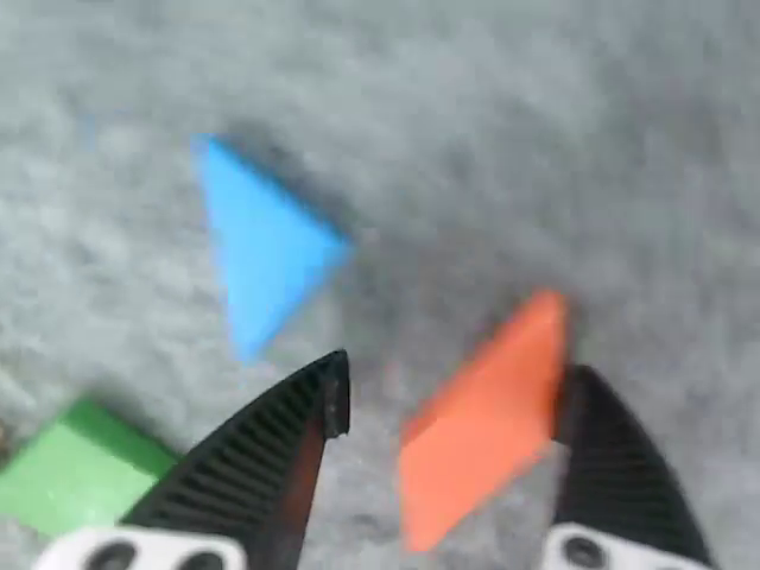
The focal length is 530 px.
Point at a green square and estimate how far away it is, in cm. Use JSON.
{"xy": [77, 469], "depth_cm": 12.4}
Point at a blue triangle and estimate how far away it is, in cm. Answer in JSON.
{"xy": [267, 249], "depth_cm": 10.6}
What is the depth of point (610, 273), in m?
0.115
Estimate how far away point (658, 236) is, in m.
0.112
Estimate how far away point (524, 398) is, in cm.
11.7
